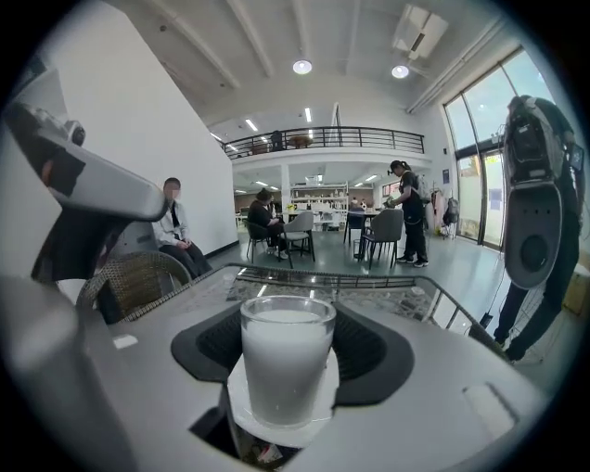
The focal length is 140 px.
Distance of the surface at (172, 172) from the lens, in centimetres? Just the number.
137.0
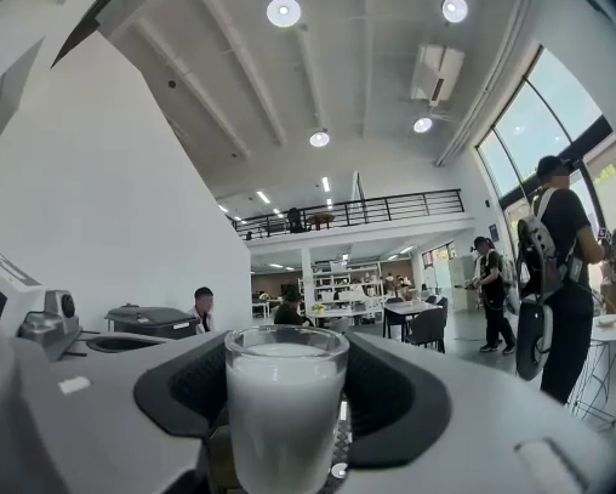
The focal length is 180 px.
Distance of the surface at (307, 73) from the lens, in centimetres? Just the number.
315.8
